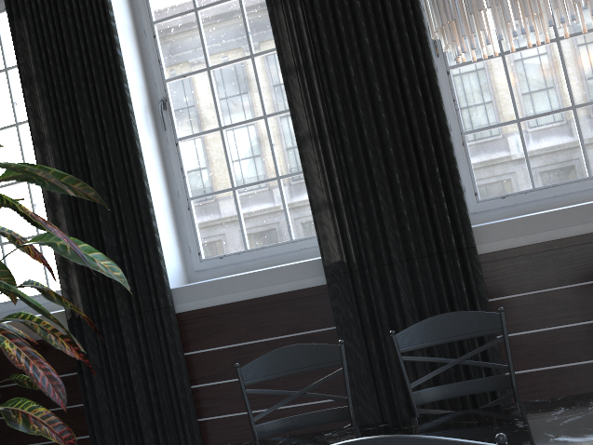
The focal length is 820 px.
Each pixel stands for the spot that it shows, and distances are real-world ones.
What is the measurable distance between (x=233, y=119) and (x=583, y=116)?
1.81 m

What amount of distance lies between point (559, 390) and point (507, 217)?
877mm

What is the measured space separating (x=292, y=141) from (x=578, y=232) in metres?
1.54

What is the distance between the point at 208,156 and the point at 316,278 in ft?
3.34

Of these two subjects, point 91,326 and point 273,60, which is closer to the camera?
point 91,326

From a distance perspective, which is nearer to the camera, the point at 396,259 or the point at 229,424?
the point at 396,259

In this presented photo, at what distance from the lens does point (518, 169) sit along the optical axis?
13.8 feet

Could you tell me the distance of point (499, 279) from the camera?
12.8 feet

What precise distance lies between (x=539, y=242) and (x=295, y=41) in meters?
1.49

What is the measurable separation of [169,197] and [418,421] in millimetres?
2467

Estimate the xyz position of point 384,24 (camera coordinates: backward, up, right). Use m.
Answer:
(-3.91, 0.94, 0.41)

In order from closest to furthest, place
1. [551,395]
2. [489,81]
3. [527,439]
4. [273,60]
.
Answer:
[527,439]
[551,395]
[489,81]
[273,60]

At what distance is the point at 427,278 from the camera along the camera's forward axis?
3923 millimetres

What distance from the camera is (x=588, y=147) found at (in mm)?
4120

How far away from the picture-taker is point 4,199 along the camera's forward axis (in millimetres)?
3507

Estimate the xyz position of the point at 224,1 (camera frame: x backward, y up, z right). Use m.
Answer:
(-4.55, 1.23, -0.40)

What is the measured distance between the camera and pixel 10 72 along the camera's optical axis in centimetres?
493

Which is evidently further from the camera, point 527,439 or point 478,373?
point 478,373

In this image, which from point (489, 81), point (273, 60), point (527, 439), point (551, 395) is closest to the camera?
point (527, 439)

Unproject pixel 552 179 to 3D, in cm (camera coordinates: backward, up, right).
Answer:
(-417, 22, 126)

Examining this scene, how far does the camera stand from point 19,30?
14.4ft

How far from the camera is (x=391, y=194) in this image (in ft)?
12.9

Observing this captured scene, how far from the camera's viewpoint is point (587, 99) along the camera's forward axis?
4.11 meters
